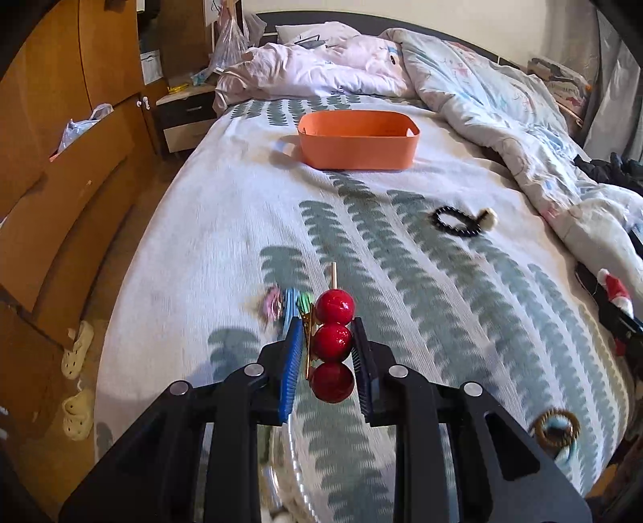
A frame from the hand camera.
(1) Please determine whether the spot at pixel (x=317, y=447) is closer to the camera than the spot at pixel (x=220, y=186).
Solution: yep
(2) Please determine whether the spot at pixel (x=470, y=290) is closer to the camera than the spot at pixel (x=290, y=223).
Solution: yep
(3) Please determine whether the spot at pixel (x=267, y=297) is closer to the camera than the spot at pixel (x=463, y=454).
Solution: nope
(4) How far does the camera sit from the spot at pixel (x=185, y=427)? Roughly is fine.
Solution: Roughly 49mm.
